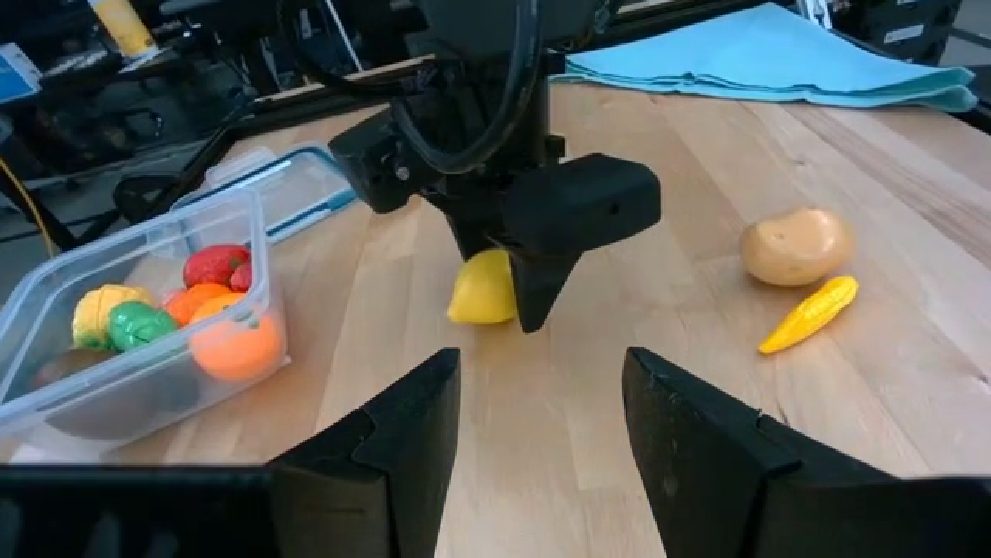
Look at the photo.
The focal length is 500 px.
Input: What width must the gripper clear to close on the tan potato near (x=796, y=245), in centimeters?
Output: 3.9 centimeters
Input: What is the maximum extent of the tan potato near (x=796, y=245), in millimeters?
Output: 55 millimeters
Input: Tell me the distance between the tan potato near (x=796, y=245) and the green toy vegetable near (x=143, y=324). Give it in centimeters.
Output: 37.8 centimeters
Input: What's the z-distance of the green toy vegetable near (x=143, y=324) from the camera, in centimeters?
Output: 30.1 centimeters
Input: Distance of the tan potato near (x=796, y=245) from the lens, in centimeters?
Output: 26.5 centimeters
